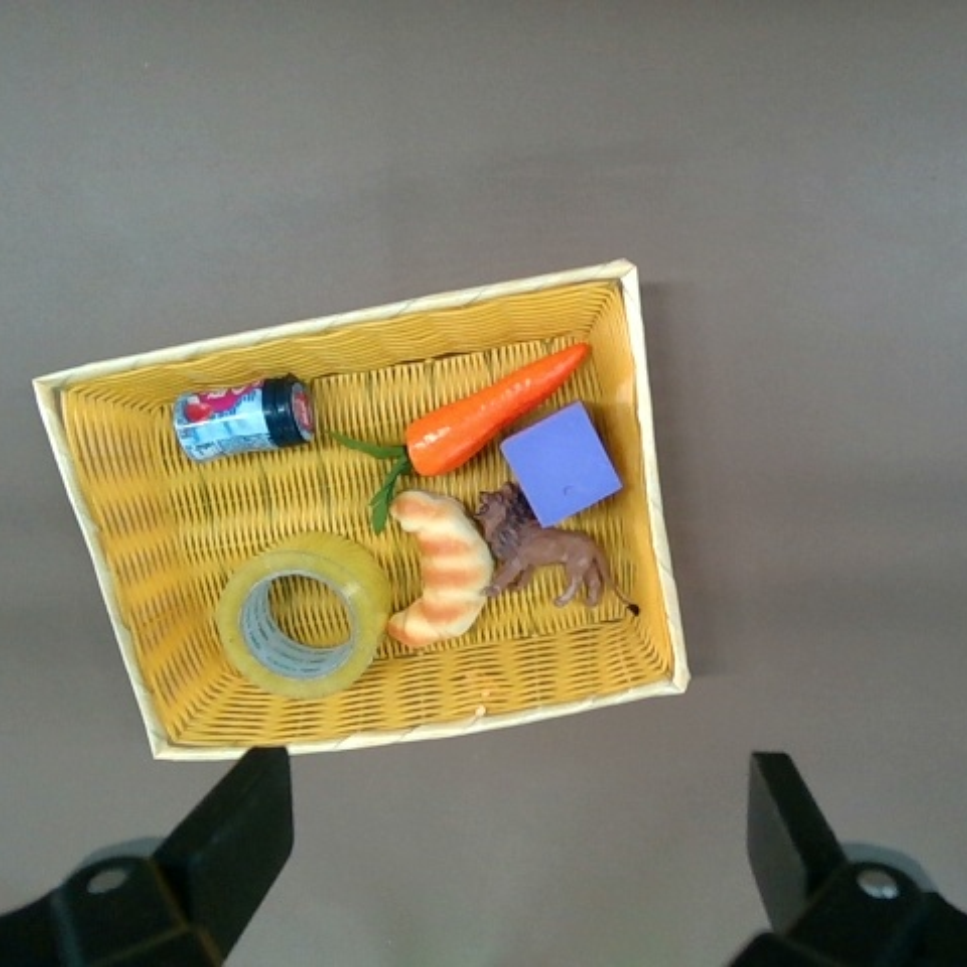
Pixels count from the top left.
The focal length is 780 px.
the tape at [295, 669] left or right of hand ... left
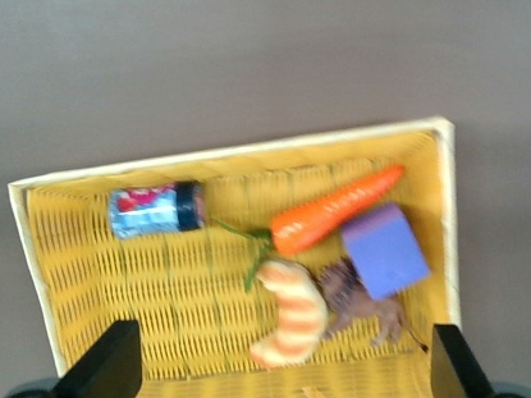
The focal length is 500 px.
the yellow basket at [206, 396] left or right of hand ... left
